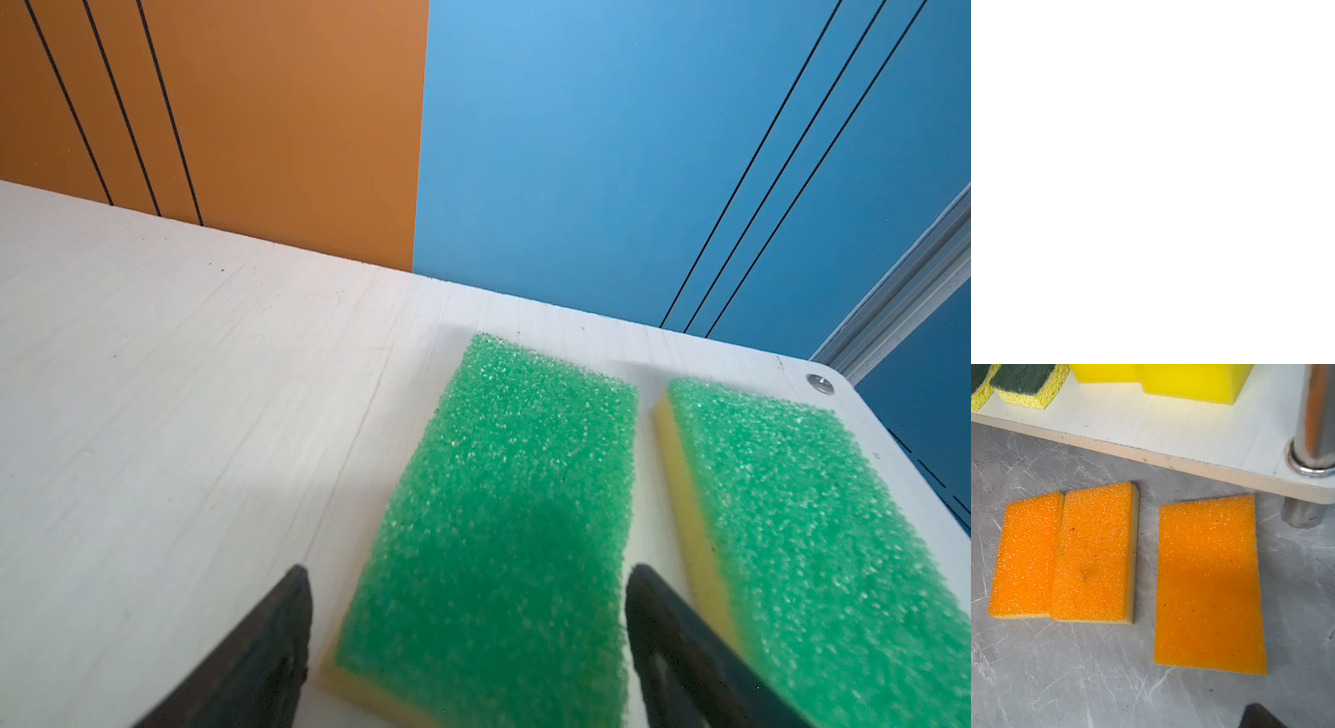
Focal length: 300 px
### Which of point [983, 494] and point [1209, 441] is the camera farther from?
point [983, 494]

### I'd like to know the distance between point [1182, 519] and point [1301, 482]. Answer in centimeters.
8.5 centimeters

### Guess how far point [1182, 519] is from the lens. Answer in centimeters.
24.8 centimeters

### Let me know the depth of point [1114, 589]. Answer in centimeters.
24.2 centimeters

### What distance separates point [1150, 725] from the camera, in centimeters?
21.8 centimeters

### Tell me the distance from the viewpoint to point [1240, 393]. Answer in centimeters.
21.8 centimeters

